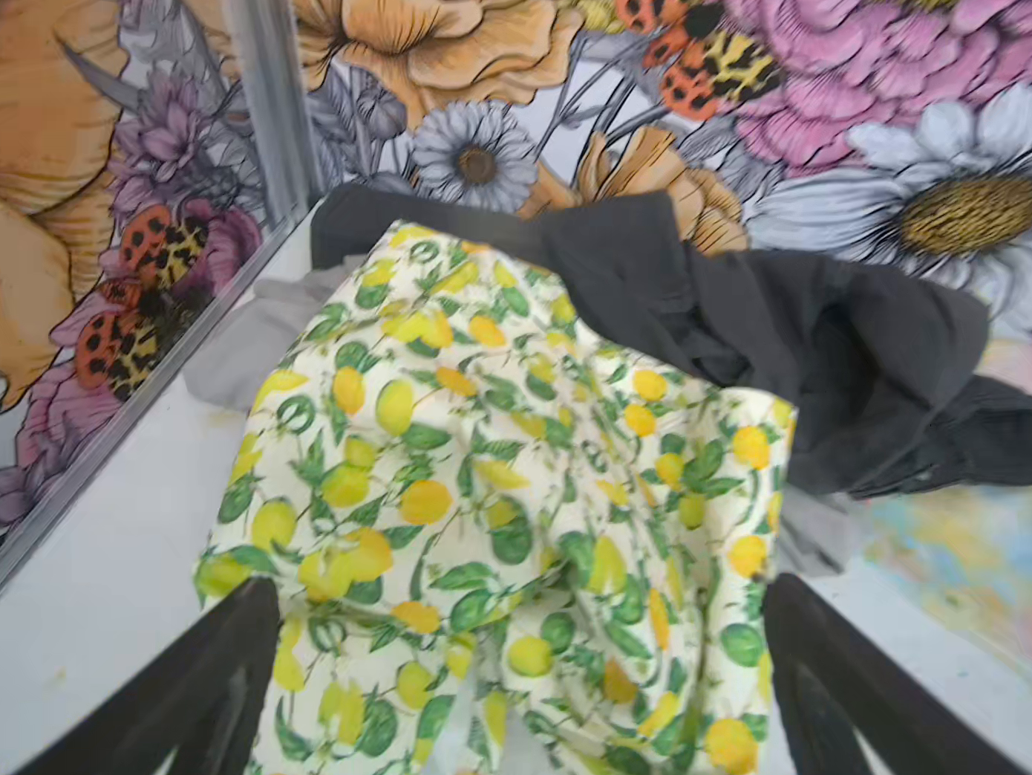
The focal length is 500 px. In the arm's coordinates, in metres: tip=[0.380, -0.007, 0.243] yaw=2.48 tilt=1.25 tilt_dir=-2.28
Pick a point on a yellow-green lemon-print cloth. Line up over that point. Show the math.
Yellow-green lemon-print cloth: at (504, 501)
Spot straight below the gripper: (462, 756)
Gap right in the image ≈ 0.009 m
Gap up in the image ≈ 0.082 m
Image right, in the arm's axes = (cos(yaw), sin(yaw)) = (cos(2.48), sin(2.48)) = (-0.789, 0.614)
Image up, in the arm's axes = (-sin(yaw), cos(yaw)) = (-0.614, -0.789)
Move = gap right × image right + gap up × image up = 0.009 × (-0.789, 0.614) + 0.082 × (-0.614, -0.789) = (-0.057, -0.059) m
New position = tip + move = (0.380, -0.007) + (-0.057, -0.059) = (0.323, -0.066) m
Length of the move = √((-0.057)² + (-0.059)²) = 0.082 m
Lined up to begin with (within 0.02 m)? 0.082 ≥ 0.02, so no
